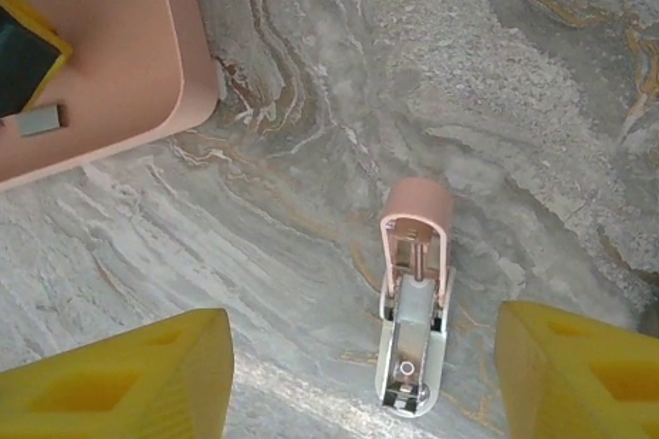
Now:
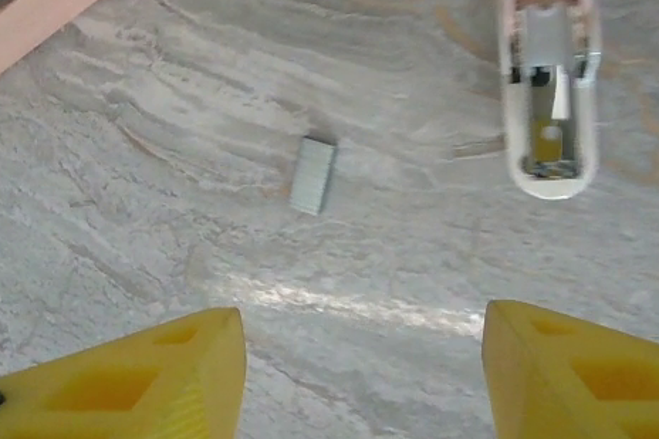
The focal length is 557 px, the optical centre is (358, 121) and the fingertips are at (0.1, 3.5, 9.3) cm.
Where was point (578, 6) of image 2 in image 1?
[438, 289]
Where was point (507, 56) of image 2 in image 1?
[384, 304]
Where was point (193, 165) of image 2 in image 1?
[143, 305]
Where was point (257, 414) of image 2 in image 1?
out of view
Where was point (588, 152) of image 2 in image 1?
[434, 386]
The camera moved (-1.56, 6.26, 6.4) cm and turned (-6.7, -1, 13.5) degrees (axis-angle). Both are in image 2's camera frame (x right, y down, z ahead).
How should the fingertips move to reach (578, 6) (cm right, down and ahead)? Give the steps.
In image 1: (438, 289)
Lens distortion: small
Without the rotation = (438, 289) rotated by (6.7, 1, -13.5) degrees = (474, 197)
Disparity in y = 197 - 6 = 191 px
Pixels from centre = 197 - 121 = 76 px
Depth = (focal length * move down - pixels from centre * move ahead) / disparity = (557 * 6.26 - 76 * 6.4) / 191 = (3486.82 - 486.4) / 191 = 3000.42 / 191 = 15.7 cm
Right of the camera = (x - centre x) * depth / focal length = (578 - 358) * 15.7 / 557 = 6.2 cm
Down from the camera = (y - centre y) * depth / focal length = (6 - 121) * 15.7 / 557 = -3.2 cm
From the fingertips = (right, down, depth) - fingertips = (6.2, -3.2, 15.7) - (0.1, 3.5, 9.3) = (6.1, -6.7, 6.4) cm
Between the fingers? no
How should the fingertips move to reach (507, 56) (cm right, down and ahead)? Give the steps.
In image 1: (384, 304)
Lens distortion: small
Without the rotation = (384, 304) rotated by (6.7, 1, -13.5) degrees = (426, 223)
Disparity in y = 223 - 56 = 167 px
Pixels from centre = 223 - 121 = 102 px
Depth = (focal length * move down - pixels from centre * move ahead) / disparity = (557 * 6.26 - 102 * 6.4) / 167 = (3486.82 - 652.8) / 167 = 2834.02 / 167 = 17.0 cm
Right of the camera = (x - centre x) * depth / focal length = (507 - 358) * 17.0 / 557 = 4.5 cm
Down from the camera = (y - centre y) * depth / focal length = (56 - 121) * 17.0 / 557 = -2.0 cm
From the fingertips = (right, down, depth) - fingertips = (4.5, -2.0, 17.0) - (0.1, 3.5, 9.3) = (4.4, -5.5, 7.7) cm
Between the fingers? no
